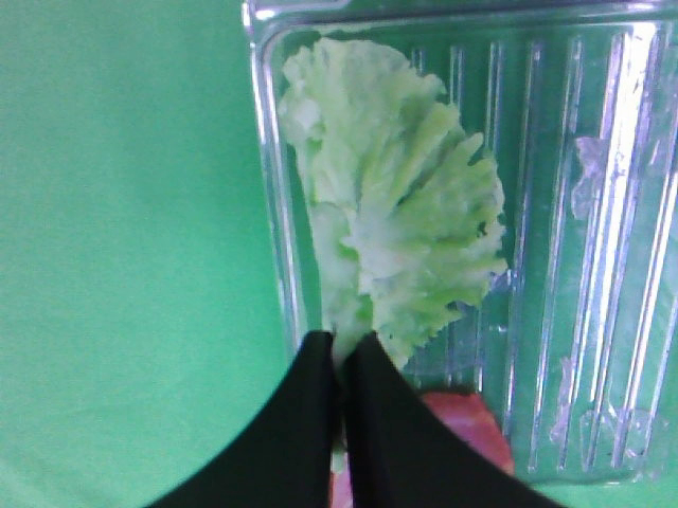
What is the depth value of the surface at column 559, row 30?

148 millimeters

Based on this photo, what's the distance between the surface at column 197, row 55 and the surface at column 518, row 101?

95 millimeters

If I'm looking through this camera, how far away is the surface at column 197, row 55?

153 millimeters

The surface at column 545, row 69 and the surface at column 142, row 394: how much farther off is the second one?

49 millimeters

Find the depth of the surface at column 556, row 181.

164 millimeters

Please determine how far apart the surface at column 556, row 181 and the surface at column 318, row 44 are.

84 millimeters

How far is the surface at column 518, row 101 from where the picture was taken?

155 millimeters

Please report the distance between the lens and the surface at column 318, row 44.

146 millimeters

